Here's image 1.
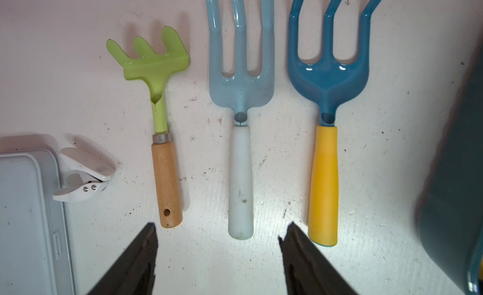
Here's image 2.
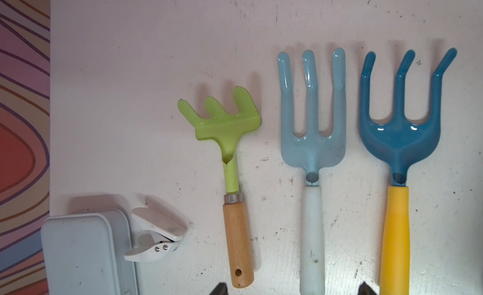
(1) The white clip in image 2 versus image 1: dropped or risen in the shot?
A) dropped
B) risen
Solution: A)
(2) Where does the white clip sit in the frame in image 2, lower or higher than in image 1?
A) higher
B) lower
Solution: B)
